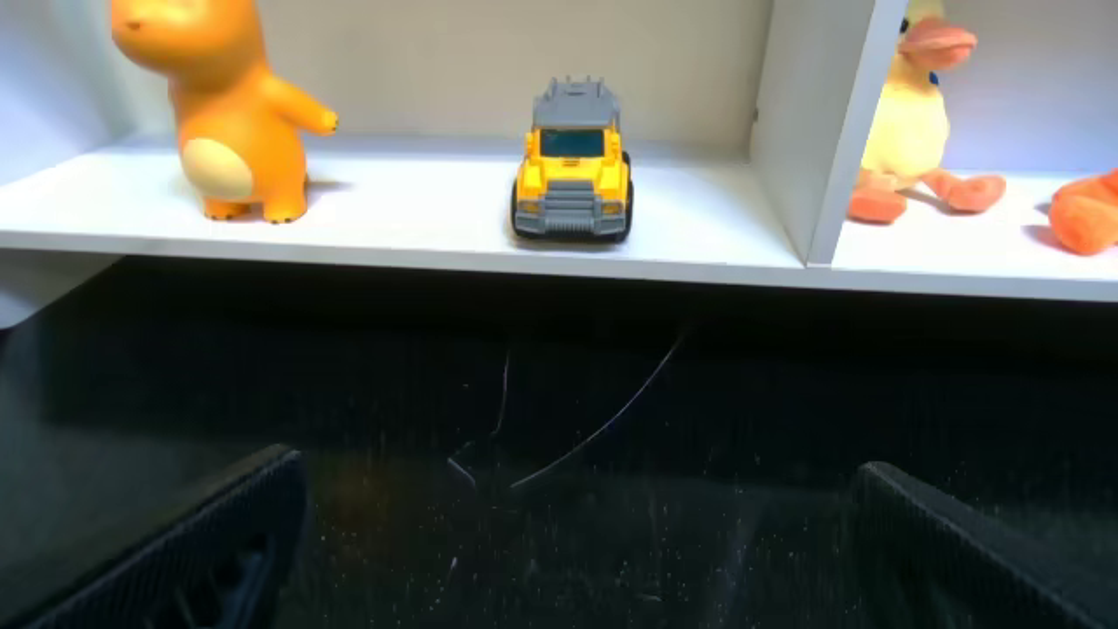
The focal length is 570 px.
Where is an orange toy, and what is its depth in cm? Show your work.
Pixel: (1085, 201)
Edges: (1083, 180), (1083, 254)
Size in the image = 254 − 180 = 74 px
Actual size ≈ 3.7 cm
Distance = focal length × actual size / size in the image = 570 × 3.7 / 74 = 28.5 cm
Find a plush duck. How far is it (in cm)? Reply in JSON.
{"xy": [910, 131], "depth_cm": 31.7}
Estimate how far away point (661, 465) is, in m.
0.29
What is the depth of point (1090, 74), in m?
0.36
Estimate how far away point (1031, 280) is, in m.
0.27
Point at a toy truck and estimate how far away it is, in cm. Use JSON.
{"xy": [572, 191], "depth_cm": 27.5}
